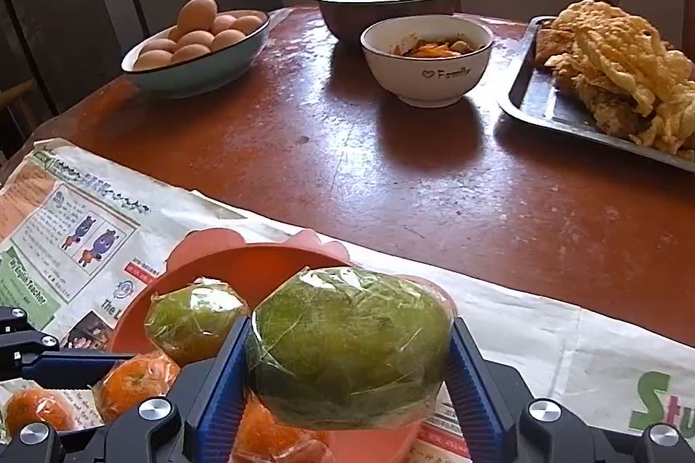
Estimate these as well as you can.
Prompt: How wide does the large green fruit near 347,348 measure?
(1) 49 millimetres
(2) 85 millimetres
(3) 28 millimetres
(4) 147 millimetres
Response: (1)

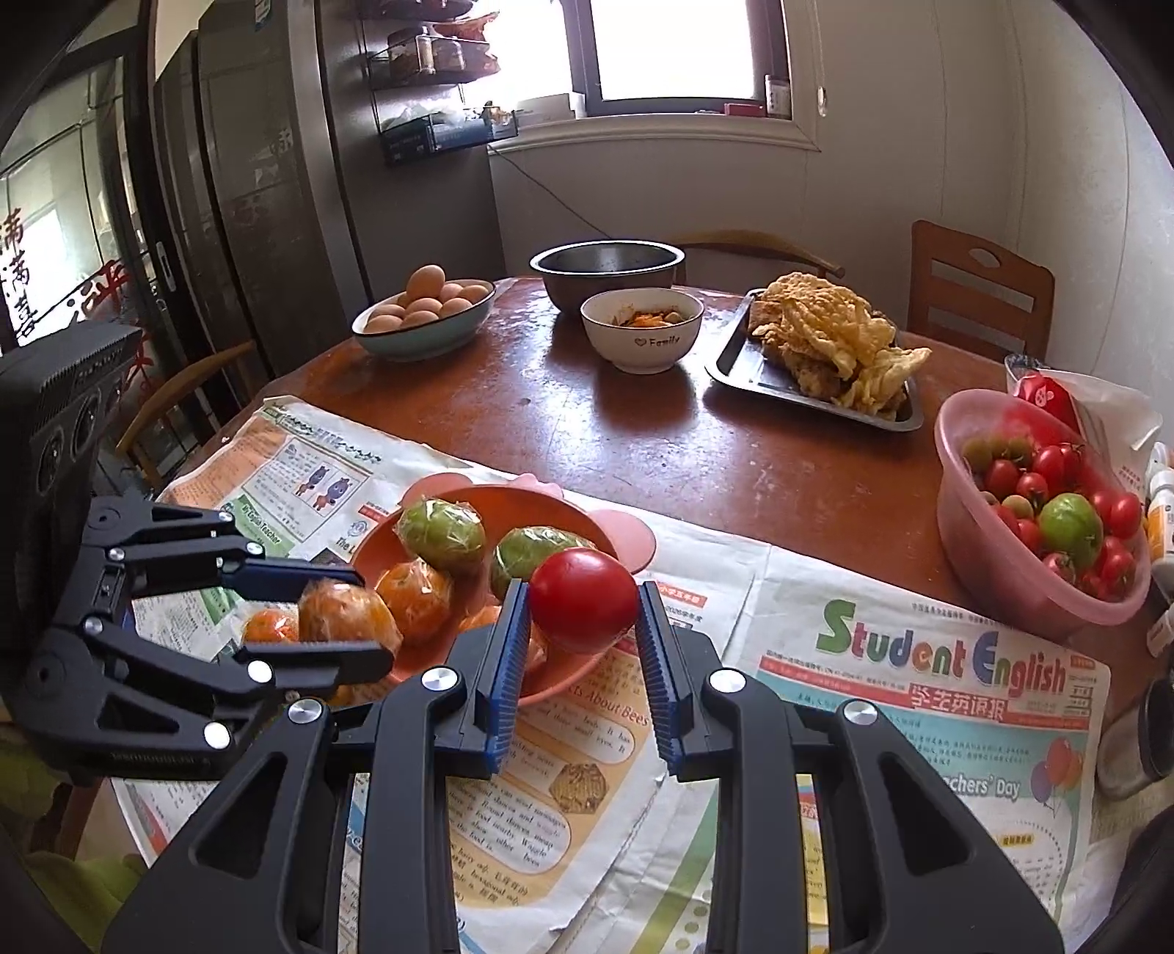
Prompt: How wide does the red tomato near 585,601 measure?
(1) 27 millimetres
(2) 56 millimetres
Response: (1)

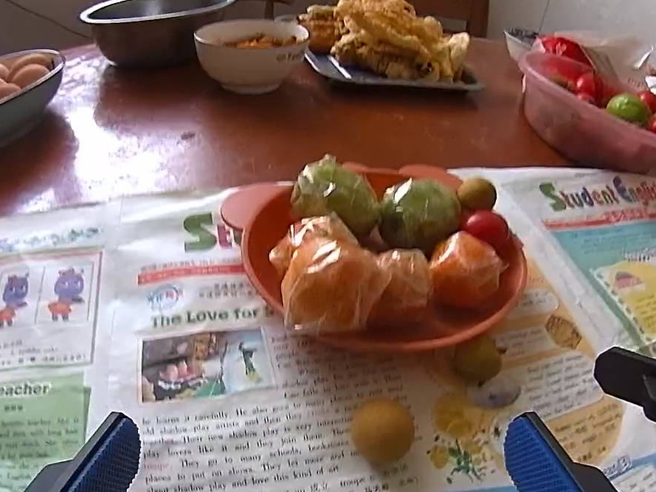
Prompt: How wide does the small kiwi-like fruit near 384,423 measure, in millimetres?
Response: 26 millimetres

